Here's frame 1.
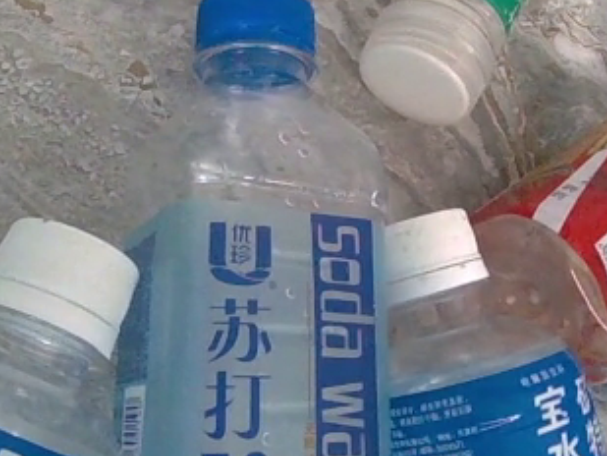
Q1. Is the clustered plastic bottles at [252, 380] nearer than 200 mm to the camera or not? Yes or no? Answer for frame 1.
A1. yes

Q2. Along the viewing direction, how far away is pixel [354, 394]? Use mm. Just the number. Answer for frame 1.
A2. 166

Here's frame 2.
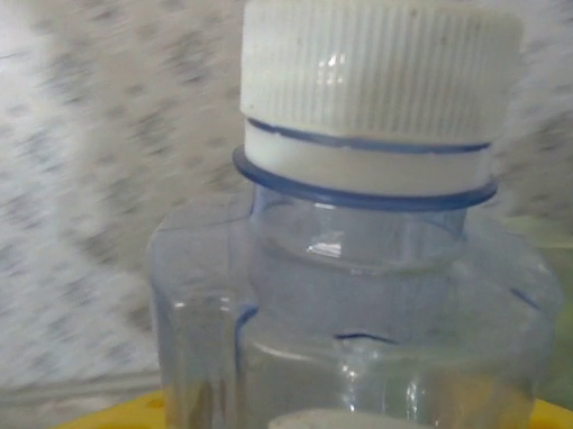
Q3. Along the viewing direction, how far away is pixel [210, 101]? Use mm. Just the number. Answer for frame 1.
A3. 183

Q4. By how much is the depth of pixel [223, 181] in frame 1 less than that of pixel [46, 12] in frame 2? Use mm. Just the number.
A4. 221

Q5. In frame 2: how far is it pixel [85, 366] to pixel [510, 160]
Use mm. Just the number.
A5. 646

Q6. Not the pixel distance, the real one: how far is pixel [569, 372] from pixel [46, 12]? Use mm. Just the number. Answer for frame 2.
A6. 557

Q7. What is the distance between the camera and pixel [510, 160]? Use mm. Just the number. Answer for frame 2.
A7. 461

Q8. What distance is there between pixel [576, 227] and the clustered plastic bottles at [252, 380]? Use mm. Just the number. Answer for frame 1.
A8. 104

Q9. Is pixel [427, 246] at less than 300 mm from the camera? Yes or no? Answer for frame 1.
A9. yes

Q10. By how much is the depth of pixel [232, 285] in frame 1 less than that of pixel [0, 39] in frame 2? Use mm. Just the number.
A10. 240

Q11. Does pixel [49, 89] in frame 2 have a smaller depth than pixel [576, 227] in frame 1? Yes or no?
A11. no

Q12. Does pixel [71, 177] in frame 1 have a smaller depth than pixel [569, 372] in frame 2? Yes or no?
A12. yes

